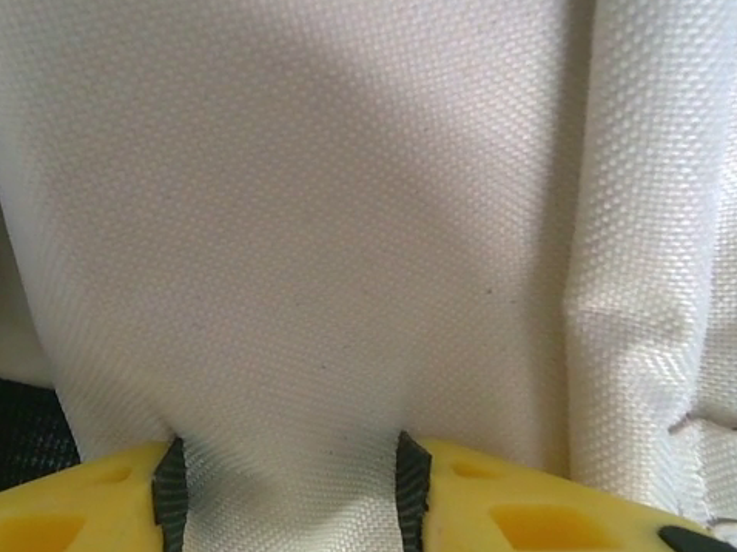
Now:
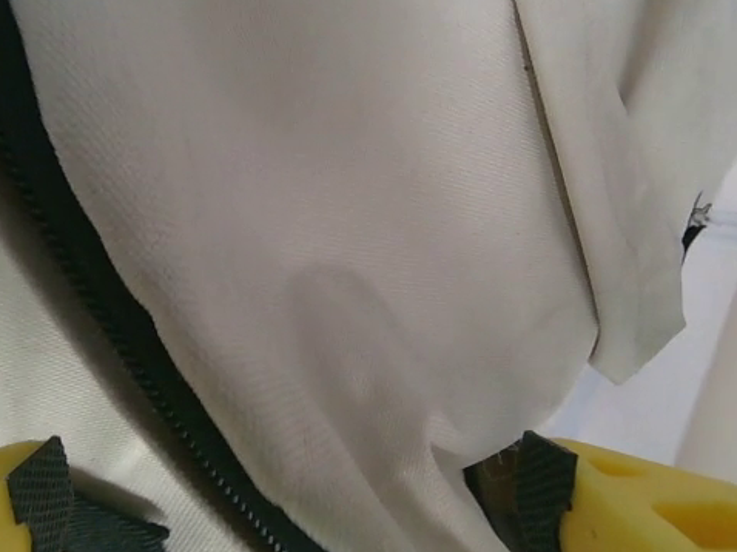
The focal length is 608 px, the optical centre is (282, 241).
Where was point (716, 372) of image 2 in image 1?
out of view
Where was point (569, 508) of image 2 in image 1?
on the gripper
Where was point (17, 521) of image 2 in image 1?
on the gripper
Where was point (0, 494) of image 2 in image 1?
on the gripper
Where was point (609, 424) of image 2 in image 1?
out of view
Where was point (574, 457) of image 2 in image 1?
on the gripper
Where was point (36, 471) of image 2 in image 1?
on the gripper
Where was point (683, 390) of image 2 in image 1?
out of view
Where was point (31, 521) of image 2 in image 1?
on the gripper
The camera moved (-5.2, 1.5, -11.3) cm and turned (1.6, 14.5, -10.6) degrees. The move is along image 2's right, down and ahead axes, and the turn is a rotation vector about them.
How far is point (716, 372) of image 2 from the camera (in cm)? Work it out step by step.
Match in image 1: out of view, so can't triangulate
Depth ~ 77.1 cm
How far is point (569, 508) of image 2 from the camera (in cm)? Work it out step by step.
Match in image 1: it moves with the camera, so can't triangulate
Depth ~ 7.7 cm
